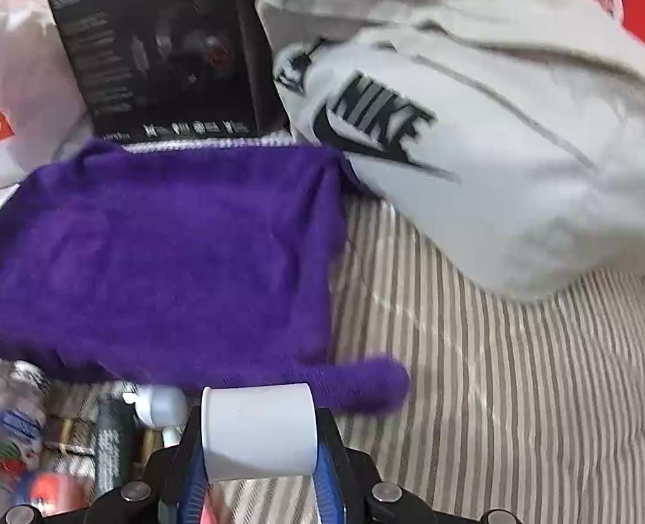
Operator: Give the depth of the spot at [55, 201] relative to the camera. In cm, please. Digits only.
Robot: 33.0
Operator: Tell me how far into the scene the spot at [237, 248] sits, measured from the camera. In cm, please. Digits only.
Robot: 27.2
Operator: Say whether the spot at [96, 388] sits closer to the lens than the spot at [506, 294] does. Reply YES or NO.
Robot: YES.
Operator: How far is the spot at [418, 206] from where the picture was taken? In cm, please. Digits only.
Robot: 25.9
